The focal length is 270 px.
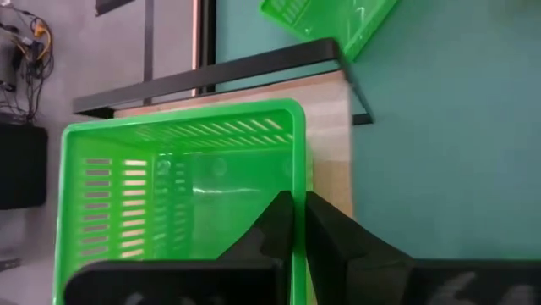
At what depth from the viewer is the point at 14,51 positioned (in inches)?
81.61

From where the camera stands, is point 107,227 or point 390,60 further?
point 390,60

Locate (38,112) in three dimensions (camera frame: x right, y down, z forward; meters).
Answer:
(-1.687, -0.309, 1.947)

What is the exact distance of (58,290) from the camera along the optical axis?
14.3 cm

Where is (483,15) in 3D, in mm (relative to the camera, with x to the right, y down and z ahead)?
(186, -123, 239)

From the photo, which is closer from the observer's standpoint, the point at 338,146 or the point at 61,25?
the point at 338,146

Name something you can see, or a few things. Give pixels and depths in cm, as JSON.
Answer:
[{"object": "green basket", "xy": [178, 195], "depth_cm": 18.5}, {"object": "wooden shelf", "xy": [330, 127], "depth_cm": 14.8}, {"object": "side wall", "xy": [297, 170], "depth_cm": 9.7}]

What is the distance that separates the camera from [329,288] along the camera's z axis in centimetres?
6.9

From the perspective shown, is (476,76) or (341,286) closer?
(341,286)

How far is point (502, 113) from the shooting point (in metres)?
0.23

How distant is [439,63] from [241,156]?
211mm

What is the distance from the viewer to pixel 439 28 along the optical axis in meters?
0.25

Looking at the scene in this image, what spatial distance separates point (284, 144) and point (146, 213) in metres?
0.10

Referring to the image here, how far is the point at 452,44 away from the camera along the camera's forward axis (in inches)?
9.79

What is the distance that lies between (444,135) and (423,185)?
5.0 cm

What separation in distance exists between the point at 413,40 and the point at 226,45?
26.4 centimetres

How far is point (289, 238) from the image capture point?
7.0 centimetres

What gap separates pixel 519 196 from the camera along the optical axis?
0.23 metres
